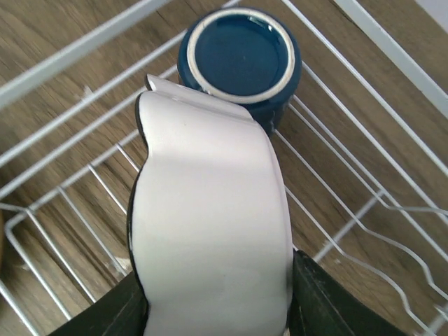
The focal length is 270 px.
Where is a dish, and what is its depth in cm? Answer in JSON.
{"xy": [210, 224], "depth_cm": 7.4}
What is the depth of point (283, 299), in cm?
8.2
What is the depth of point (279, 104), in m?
0.17
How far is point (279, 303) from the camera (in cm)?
8.2
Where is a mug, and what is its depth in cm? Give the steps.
Position in the image: (241, 56)
Opposite edges: (189, 28), (294, 90)
Size in pixels = √((294 − 189)² + (90 − 28)²) = 122 px
Real size ≈ 8.0 cm
Depth = focal length × real size ÷ size in pixels = 270 × 8.0 ÷ 122 = 17.7 cm
